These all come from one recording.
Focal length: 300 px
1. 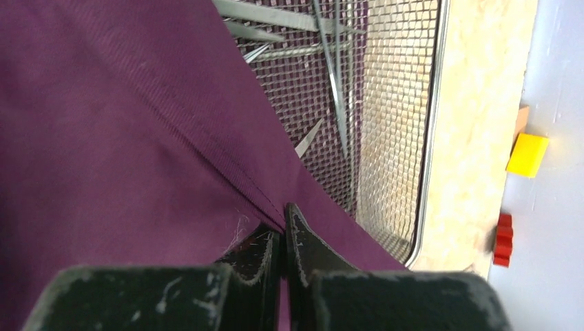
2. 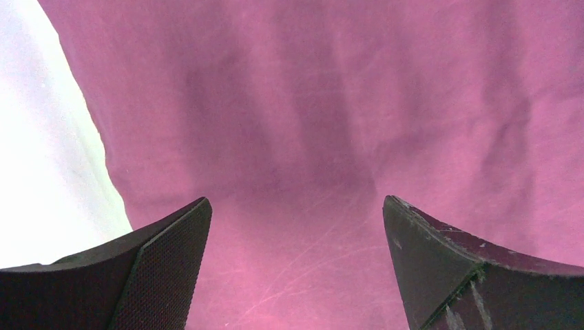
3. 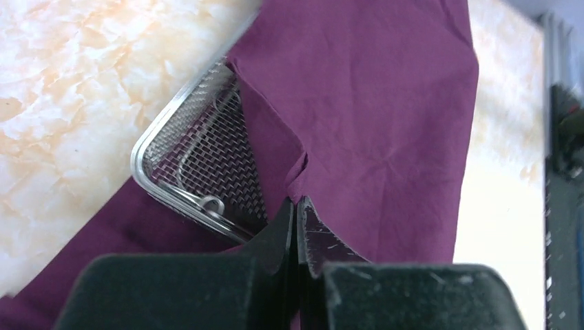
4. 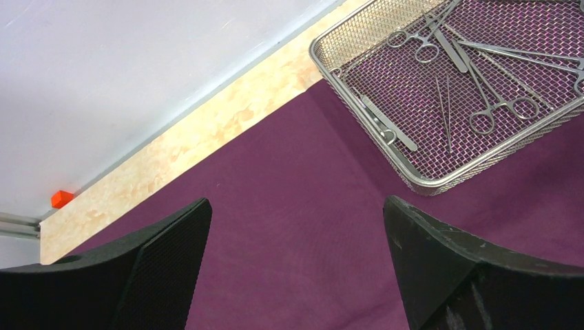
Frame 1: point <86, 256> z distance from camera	15.7 cm
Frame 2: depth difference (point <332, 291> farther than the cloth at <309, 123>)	3.3 cm
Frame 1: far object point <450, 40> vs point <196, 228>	point <450, 40>
